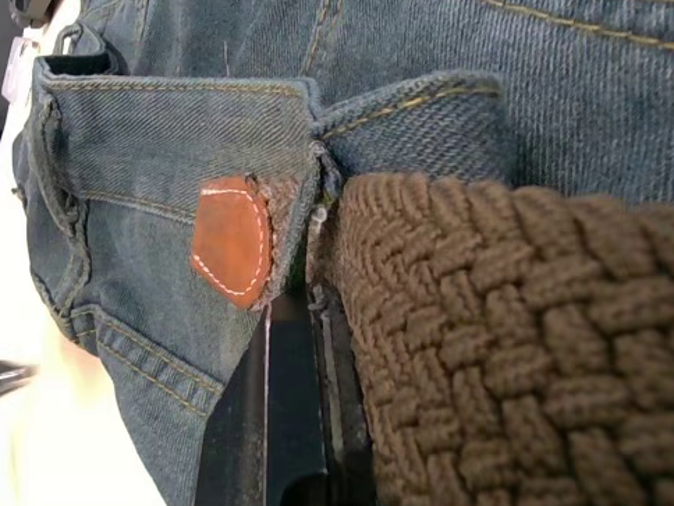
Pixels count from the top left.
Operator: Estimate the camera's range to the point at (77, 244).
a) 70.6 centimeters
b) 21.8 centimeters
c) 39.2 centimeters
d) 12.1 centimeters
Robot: b
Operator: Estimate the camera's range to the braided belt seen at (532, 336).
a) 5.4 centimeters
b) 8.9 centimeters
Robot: a
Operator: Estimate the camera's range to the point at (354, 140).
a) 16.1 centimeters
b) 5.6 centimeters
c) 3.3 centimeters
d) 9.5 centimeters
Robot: d
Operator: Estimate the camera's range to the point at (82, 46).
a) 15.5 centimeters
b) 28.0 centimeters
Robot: b
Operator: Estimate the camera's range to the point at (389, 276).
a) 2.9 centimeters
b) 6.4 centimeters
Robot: b
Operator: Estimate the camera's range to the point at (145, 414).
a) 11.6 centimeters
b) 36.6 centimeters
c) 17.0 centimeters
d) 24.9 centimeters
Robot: c
